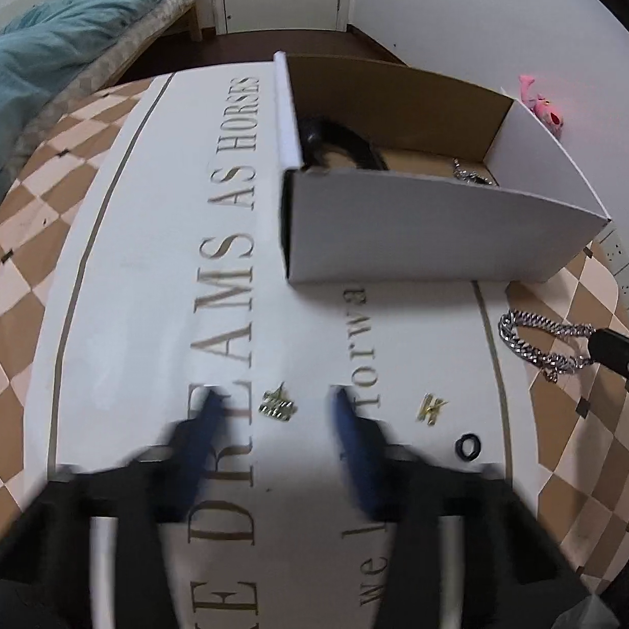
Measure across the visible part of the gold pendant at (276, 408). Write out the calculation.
Real span ≈ 1.4 cm
Edge pixels: (267, 391), (284, 421)
Apparent span = sqrt((284 - 267)^2 + (421 - 391)^2) = 34 px
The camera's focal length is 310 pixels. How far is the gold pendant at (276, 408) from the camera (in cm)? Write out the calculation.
Depth = focal length * real span / apparent span = 310 * 1.4 / 34 = 12.8 cm
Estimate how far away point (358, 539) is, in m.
0.101
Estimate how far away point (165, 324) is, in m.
0.143
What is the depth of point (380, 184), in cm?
9.1
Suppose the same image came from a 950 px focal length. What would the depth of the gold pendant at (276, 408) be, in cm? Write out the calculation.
Depth = focal length * real span / apparent span = 950 * 1.4 / 34 = 39.1 cm
